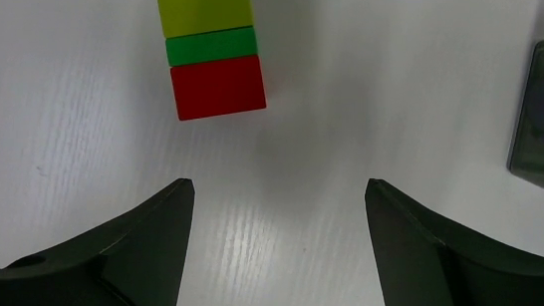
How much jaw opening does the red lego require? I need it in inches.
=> 0.7 inches
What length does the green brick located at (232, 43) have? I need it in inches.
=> 1.2 inches
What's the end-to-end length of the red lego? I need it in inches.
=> 1.2 inches
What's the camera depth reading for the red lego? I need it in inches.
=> 5.4 inches
